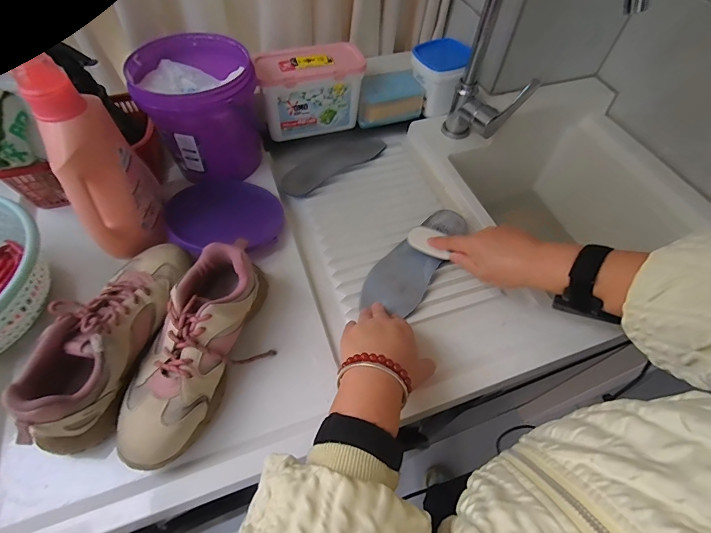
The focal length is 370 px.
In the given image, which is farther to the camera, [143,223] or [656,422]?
[143,223]

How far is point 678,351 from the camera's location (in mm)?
310

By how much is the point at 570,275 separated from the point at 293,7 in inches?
23.51

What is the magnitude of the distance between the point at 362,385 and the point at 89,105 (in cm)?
41.3

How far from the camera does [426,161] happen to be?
0.671m

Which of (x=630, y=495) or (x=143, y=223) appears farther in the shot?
(x=143, y=223)

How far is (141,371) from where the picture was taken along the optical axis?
0.377m

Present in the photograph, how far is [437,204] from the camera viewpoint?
60.2cm

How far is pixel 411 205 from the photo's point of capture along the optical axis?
1.990ft

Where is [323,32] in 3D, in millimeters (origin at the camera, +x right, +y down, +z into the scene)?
(-58, -420, 658)

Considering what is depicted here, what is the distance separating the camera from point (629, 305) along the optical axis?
327 millimetres

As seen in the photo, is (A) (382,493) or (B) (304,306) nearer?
(A) (382,493)

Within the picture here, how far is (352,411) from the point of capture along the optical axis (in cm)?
29.0

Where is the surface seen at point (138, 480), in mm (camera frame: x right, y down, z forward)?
(-212, 209, 356)

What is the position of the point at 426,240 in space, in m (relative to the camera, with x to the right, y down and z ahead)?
(0.100, -0.036, 0.513)

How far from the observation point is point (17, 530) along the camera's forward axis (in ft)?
1.079

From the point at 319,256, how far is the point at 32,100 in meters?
0.348

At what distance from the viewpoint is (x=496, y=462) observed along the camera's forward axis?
0.272m

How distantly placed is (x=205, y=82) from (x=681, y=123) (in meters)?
0.786

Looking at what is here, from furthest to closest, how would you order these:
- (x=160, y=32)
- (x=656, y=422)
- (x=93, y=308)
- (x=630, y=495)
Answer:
1. (x=160, y=32)
2. (x=93, y=308)
3. (x=656, y=422)
4. (x=630, y=495)

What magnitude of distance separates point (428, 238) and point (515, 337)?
17.2 cm

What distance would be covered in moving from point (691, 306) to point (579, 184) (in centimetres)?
51.5

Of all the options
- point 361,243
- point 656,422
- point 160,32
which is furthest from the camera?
point 160,32
